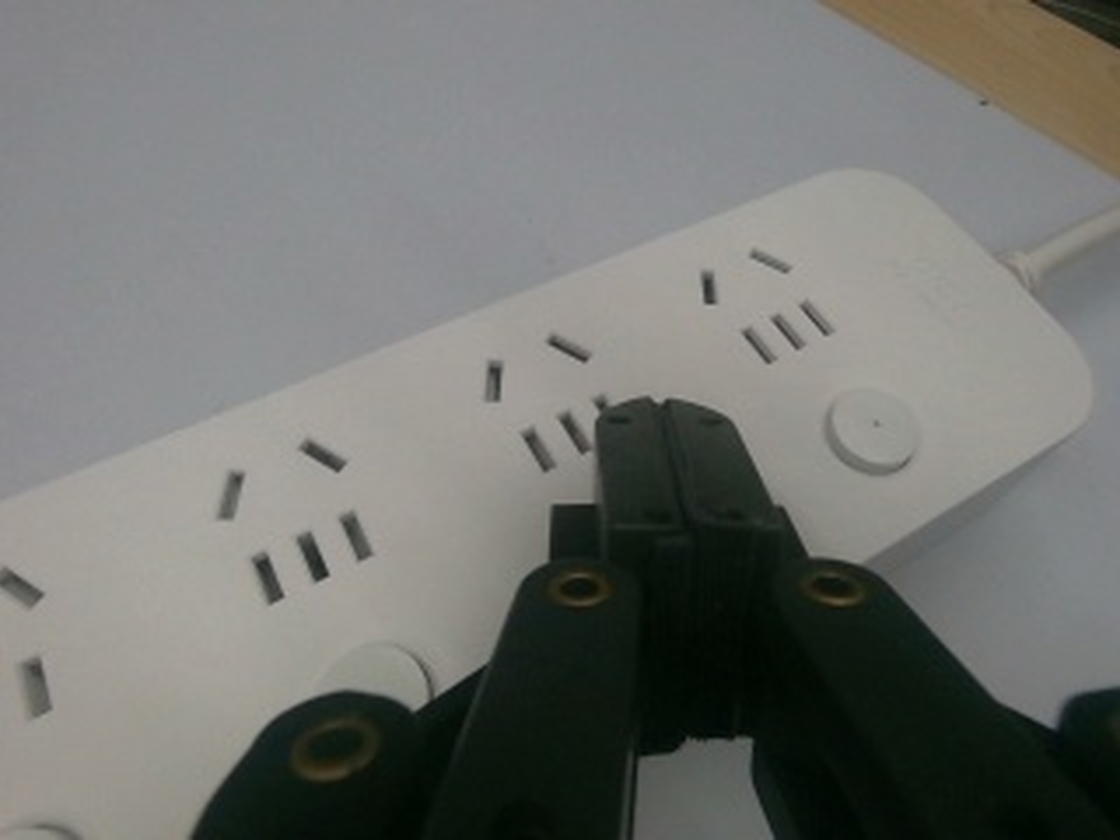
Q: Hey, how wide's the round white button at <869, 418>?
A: 0.015 meters
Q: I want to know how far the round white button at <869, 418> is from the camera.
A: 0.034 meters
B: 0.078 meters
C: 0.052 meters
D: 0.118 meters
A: D: 0.118 meters
